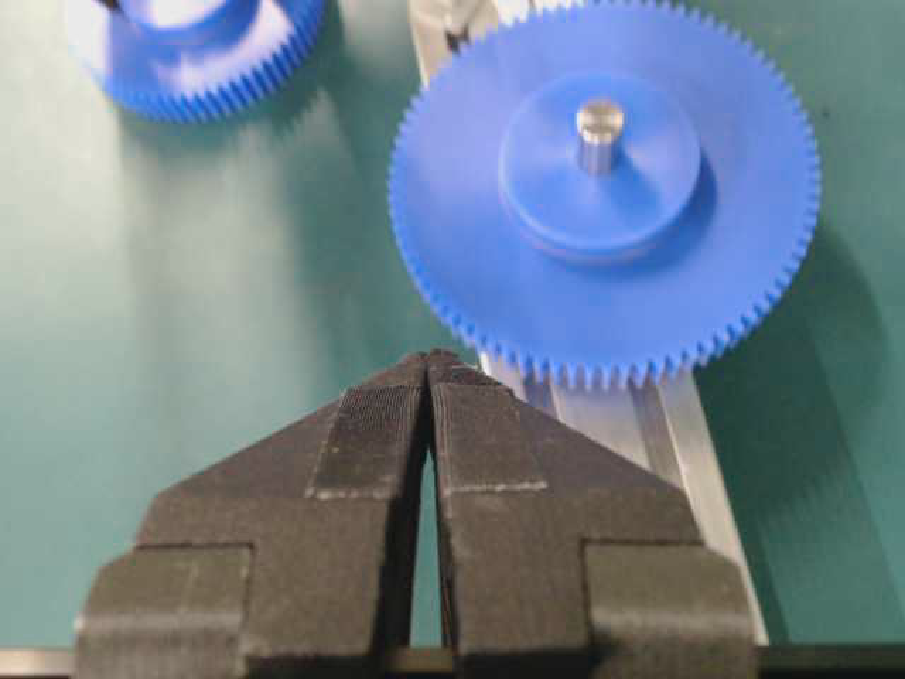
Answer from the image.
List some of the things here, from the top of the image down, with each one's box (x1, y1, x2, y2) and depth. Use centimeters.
- blue plastic gear: [66, 0, 325, 123], 33.8 cm
- silver metal rail: [409, 0, 768, 645], 26.2 cm
- blue plastic gear: [389, 1, 820, 388], 25.0 cm
- silver metal pin: [576, 99, 625, 175], 23.1 cm

